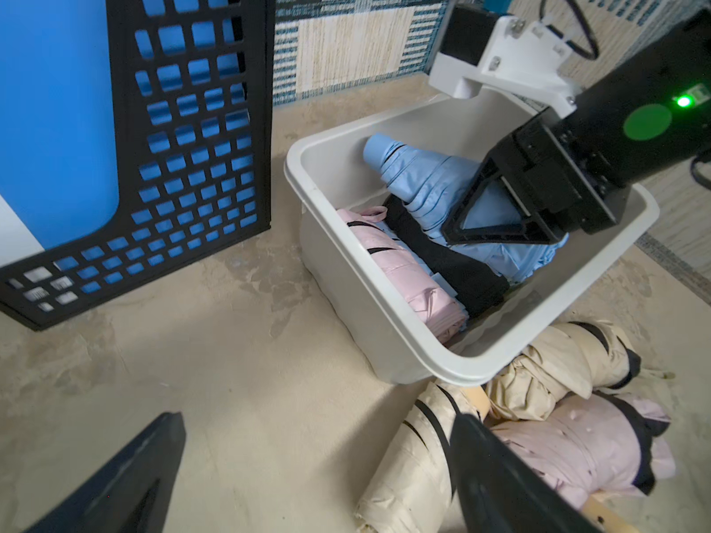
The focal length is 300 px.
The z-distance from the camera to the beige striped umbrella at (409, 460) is 223 mm.
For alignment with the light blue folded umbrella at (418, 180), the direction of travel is right.
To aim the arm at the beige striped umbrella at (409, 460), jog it 68 mm to the right and 140 mm down.
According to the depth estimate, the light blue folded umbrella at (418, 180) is 259 mm from the camera.
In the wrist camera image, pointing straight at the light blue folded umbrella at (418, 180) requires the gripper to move up.
